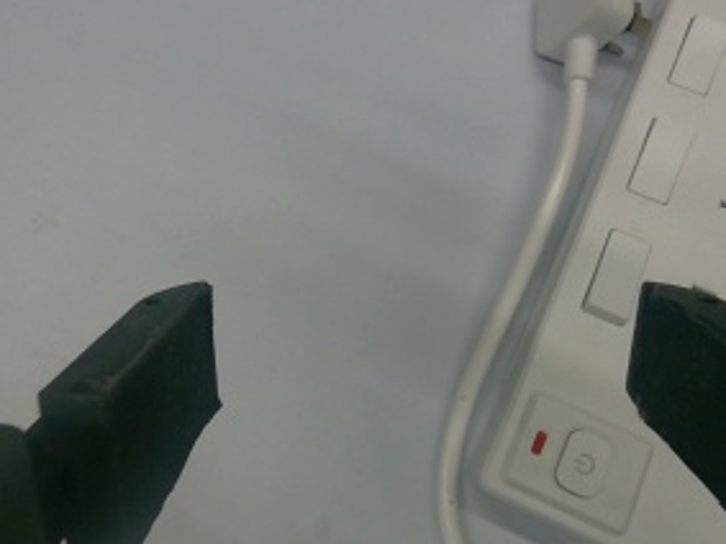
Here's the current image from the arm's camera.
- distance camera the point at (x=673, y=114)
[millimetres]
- The point at (x=673, y=114) lies at roughly 187 millimetres from the camera.
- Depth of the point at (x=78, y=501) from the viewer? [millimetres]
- By my estimate, the point at (x=78, y=501) is 66 millimetres from the camera.
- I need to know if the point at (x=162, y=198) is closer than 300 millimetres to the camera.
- yep
